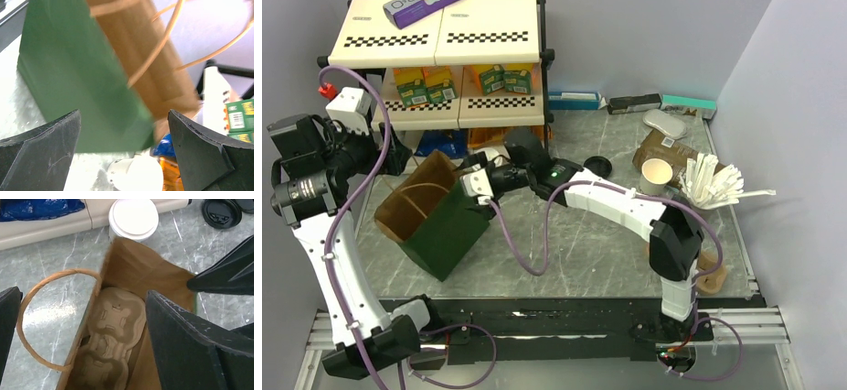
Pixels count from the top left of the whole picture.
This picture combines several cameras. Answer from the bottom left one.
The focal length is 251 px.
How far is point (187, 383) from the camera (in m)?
0.084
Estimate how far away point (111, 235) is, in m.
0.489
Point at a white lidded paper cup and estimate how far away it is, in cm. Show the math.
Pixel: (133, 216)
Edges: (108, 217), (158, 217)
Apparent span = 158 - 108 = 50 px
Physical span ≈ 8.8 cm
Distance = focal length × physical span / apparent span = 251 × 8.8 / 50 = 44.2 cm
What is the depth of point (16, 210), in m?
0.507
